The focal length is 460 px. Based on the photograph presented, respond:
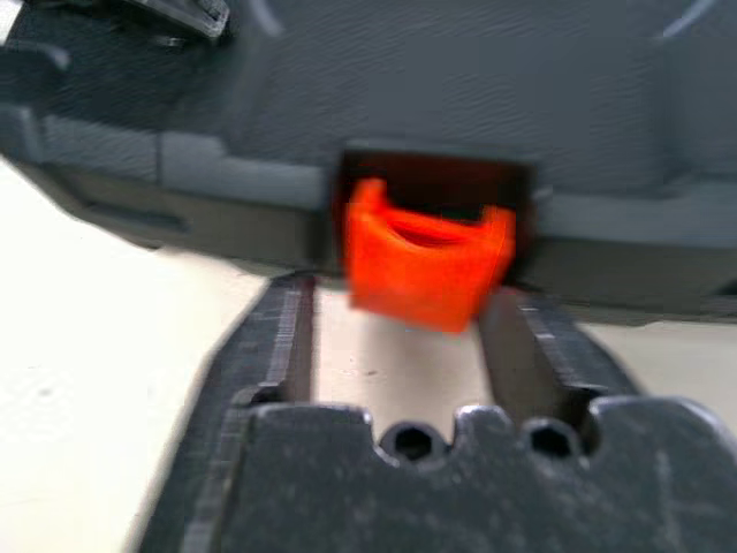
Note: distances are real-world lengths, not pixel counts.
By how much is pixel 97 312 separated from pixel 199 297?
34 millimetres

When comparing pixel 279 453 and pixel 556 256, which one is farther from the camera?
pixel 556 256

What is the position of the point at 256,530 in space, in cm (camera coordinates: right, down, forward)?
(-1.1, 2.7, 4.7)

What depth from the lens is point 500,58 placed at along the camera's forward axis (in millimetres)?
91

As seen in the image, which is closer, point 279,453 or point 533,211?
point 279,453

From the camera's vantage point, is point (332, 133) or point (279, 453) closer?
point (279, 453)

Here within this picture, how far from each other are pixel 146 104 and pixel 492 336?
8.7 cm

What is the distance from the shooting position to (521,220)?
3.28 inches

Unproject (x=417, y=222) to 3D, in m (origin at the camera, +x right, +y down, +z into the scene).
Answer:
(0.010, -0.010, 0.087)

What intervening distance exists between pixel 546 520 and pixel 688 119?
77 mm

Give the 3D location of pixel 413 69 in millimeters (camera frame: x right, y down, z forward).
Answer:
(10, -41, 91)

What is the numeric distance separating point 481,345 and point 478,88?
5.2cm

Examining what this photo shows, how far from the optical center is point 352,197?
0.307ft

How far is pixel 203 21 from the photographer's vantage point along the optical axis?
0.096 m

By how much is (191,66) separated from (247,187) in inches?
1.34

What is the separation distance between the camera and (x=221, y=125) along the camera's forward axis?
0.299 feet

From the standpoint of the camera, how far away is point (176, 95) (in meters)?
0.096

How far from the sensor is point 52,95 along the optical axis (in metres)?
0.099

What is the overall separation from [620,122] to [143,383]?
0.455 ft

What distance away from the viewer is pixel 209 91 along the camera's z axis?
95mm

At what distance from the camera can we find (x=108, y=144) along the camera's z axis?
3.69 inches
